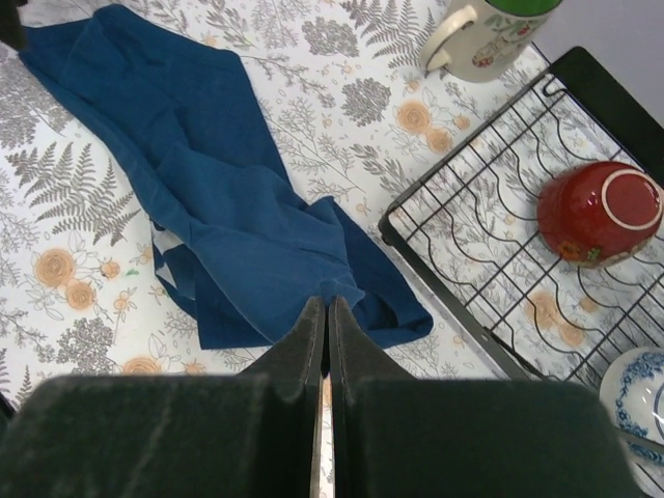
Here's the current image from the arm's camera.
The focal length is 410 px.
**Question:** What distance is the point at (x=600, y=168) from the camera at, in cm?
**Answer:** ~40.0 cm.

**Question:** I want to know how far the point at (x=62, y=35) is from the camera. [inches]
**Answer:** ~18.2 in.

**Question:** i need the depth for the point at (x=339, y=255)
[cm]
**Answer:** ~40.0 cm.

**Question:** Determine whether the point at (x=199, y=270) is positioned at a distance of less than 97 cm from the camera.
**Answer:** Yes.

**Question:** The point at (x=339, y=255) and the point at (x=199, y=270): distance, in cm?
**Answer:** ~13.7 cm.

